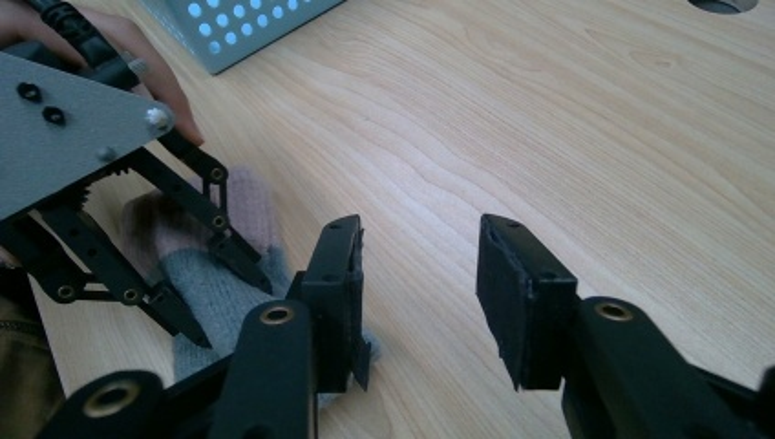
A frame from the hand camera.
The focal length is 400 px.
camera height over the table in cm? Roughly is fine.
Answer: 20 centimeters
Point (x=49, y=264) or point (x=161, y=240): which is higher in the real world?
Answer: point (x=49, y=264)
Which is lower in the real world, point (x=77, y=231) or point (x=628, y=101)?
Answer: point (x=628, y=101)
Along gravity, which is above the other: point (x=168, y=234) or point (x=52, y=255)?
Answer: point (x=52, y=255)
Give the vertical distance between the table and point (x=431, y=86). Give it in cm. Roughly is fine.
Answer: 0 centimeters
